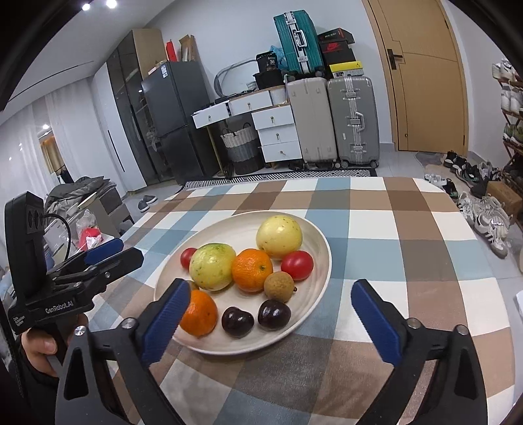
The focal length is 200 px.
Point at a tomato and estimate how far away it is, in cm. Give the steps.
Location: (298, 263)
Edges: (286, 255), (310, 273)
Size in the image = √((310 − 286)² + (273 − 255)²) = 30 px
Actual size ≈ 3.2 cm
Distance from the camera = focal length × actual size / size in the image = 200 × 3.2 / 30 = 21.3 cm
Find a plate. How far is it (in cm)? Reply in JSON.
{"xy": [237, 230], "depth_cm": 30.6}
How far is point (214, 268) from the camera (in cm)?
19.9
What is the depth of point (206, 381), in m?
0.137
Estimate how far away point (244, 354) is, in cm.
15.7
